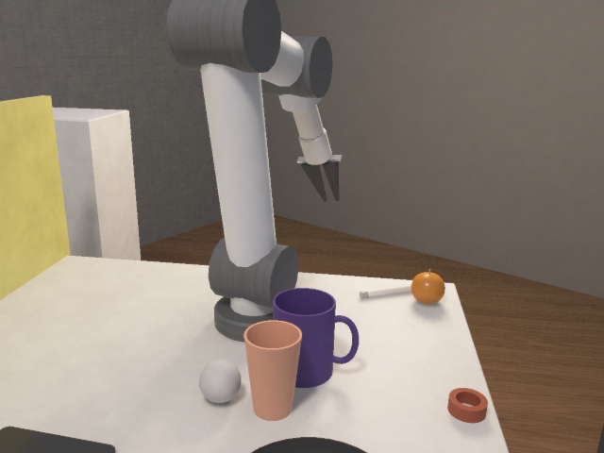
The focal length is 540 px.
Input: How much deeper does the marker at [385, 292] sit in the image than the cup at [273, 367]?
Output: Roughly 15.3in.
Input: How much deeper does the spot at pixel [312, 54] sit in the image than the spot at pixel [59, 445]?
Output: Roughly 11.2in.
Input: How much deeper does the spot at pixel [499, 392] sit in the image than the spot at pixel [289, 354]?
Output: Roughly 56.6in.
